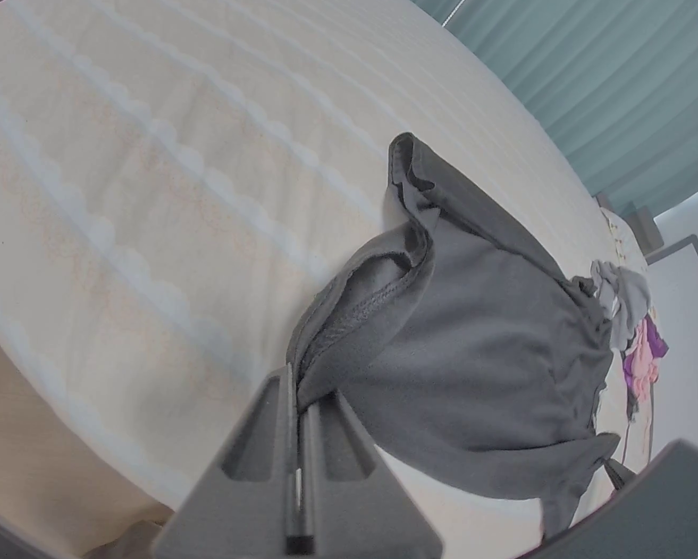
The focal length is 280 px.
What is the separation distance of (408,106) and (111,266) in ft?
1.264

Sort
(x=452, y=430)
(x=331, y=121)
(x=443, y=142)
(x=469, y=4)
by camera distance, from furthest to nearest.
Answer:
(x=469, y=4), (x=443, y=142), (x=331, y=121), (x=452, y=430)

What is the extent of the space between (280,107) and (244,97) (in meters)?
0.035

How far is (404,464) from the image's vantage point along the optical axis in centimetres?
18.4

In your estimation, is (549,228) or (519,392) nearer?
(519,392)

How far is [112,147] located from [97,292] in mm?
96

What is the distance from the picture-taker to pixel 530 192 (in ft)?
1.607

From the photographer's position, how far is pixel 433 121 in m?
0.360

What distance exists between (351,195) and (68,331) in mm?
217

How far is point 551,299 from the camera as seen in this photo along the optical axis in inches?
14.43

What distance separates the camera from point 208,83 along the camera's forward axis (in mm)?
176

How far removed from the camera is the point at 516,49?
0.995 m

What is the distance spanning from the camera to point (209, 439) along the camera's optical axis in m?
0.124

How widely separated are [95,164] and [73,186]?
2.1 cm

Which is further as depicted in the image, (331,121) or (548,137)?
(548,137)

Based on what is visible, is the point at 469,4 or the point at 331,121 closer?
the point at 331,121

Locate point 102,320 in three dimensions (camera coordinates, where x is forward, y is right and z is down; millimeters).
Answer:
(108, -123, 26)

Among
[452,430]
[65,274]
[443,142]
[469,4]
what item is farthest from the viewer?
[469,4]

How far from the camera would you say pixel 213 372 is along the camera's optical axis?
0.135 metres

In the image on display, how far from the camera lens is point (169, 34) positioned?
0.547ft

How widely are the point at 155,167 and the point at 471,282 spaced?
0.922ft

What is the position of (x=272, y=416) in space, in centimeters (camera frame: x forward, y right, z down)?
(6.8, -1.9, 3.6)

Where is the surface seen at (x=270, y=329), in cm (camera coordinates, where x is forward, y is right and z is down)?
(15.8, -4.5, 3.0)
